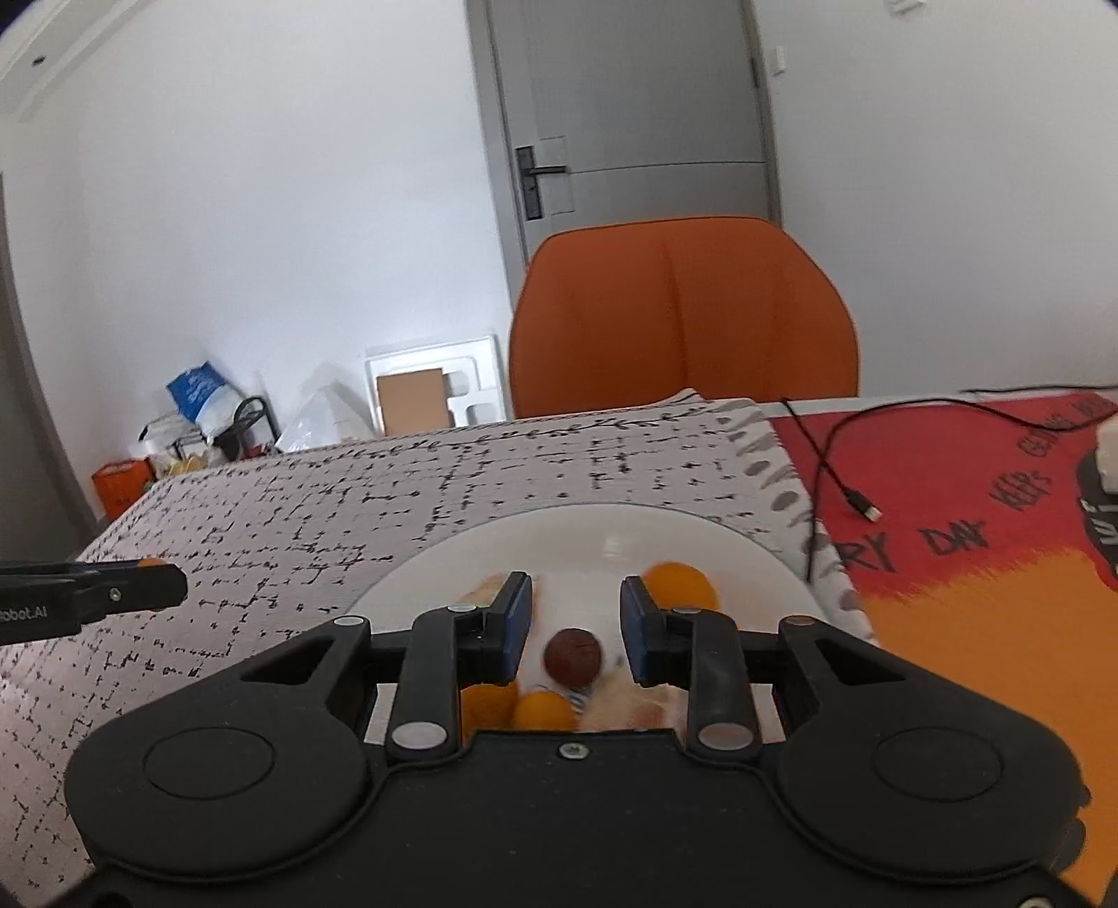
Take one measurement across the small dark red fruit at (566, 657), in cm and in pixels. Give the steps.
Real size ≈ 2.5 cm
Edge pixels: (545, 646), (600, 674)
Size in the image = sqrt((600 - 545)^2 + (674 - 646)^2) = 62 px
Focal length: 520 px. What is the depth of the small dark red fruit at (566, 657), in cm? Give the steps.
Distance = focal length * real size / size in the image = 520 * 2.5 / 62 = 21.0 cm
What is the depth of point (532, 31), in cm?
117.5
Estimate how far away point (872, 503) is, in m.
0.300
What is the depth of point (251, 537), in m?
0.347
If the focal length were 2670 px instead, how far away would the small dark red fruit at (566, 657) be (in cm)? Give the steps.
Distance = focal length * real size / size in the image = 2670 * 2.5 / 62 = 107.7 cm
